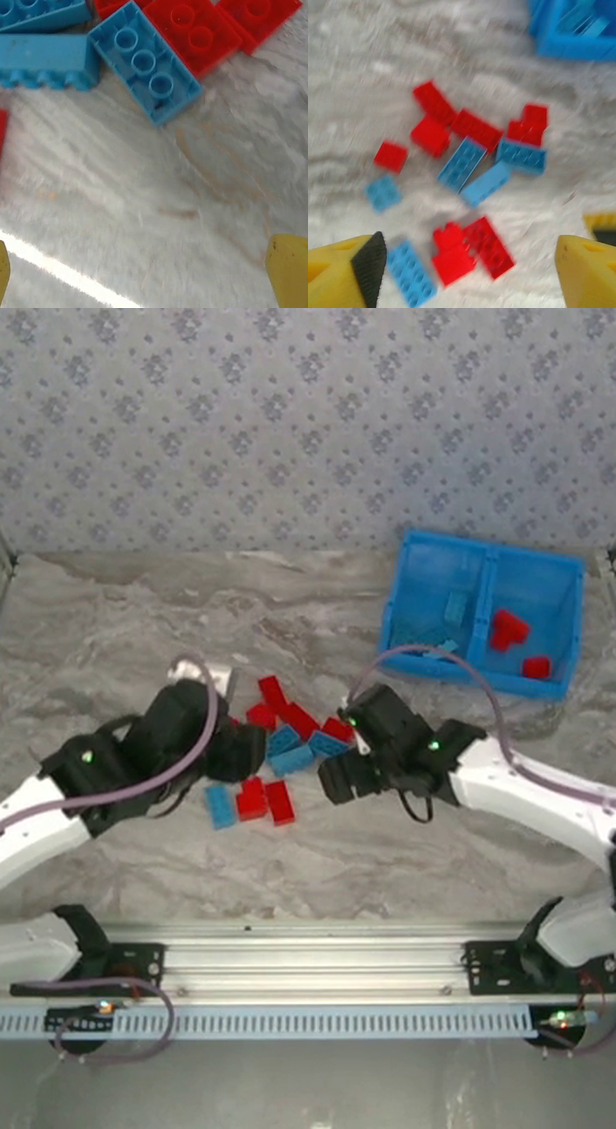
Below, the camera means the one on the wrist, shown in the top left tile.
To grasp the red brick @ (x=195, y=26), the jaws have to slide right.
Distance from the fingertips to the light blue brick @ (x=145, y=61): 11 centimeters.
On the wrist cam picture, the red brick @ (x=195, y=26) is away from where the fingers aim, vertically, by 6 centimeters up.
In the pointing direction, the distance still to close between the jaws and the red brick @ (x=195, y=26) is 10 centimeters.
